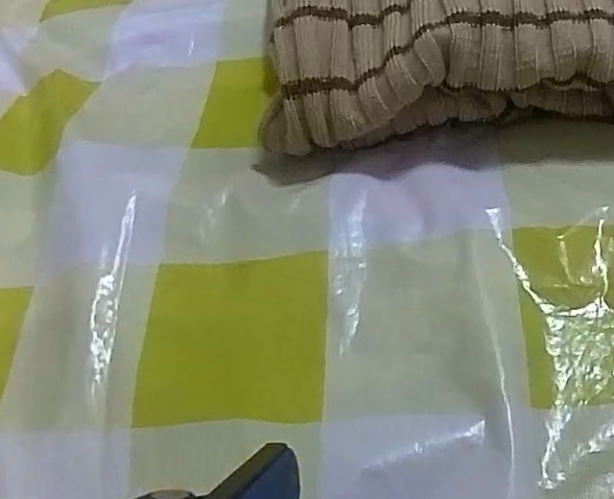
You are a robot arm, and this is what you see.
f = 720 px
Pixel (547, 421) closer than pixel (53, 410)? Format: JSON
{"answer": true}
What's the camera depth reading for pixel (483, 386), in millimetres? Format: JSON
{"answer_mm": 183}
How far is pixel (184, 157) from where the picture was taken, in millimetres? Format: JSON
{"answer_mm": 264}
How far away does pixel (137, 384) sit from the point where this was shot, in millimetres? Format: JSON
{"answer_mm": 206}
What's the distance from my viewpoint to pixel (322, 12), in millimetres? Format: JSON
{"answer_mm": 238}
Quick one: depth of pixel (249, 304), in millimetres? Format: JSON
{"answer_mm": 215}
